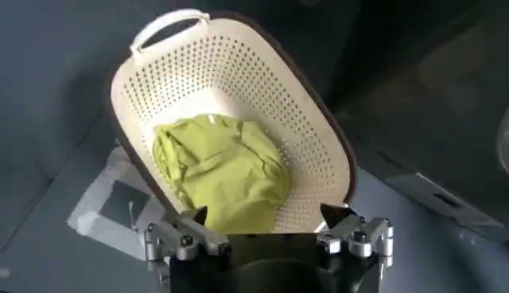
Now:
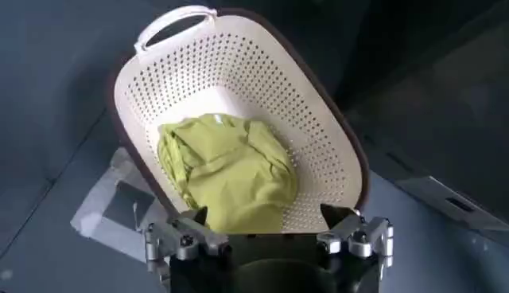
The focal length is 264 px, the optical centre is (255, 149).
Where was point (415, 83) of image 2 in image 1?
[400, 82]
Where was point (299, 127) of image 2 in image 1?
[290, 126]
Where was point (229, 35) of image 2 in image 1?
[221, 37]
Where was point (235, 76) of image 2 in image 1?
[228, 78]
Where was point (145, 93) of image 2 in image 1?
[140, 94]
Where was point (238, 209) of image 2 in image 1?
[232, 206]
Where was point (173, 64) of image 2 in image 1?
[168, 66]
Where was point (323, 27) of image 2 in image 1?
[314, 30]
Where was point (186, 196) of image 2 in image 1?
[181, 194]
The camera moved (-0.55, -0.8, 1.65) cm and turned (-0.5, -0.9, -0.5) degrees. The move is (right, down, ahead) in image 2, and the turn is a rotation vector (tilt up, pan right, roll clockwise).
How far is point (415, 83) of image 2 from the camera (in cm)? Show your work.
Same point in image 1: (400, 82)
Lens distortion: small
Corrected for the turn = (400, 82) rotated by (0.5, 0.9, 0.5) degrees = (406, 80)
Parallax in x = 406 - 415 = -9 px, too small to triangulate
Depth by eye ≈ 43.6 cm
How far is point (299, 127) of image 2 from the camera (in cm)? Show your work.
Same point in image 1: (290, 126)
Lens distortion: small
Corrected for the turn = (290, 126) rotated by (0.5, 0.9, 0.5) degrees = (294, 124)
Parallax in x = 294 - 299 = -5 px, too small to triangulate
Depth by eye ≈ 51.5 cm
